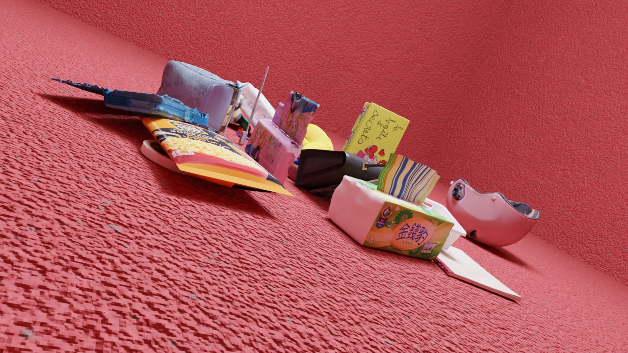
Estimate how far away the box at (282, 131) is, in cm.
81.9
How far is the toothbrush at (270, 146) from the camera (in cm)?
110.0
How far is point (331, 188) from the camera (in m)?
0.801
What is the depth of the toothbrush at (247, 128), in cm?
98.5
